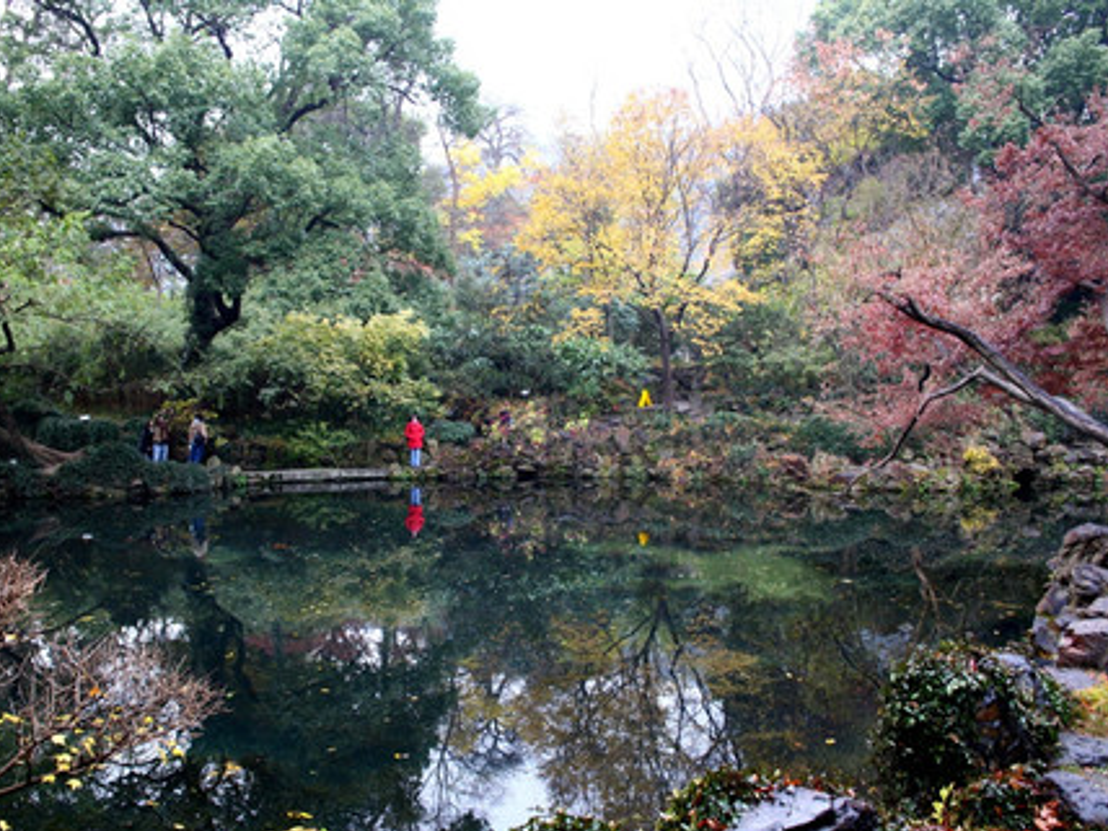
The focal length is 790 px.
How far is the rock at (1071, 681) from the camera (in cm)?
516.8
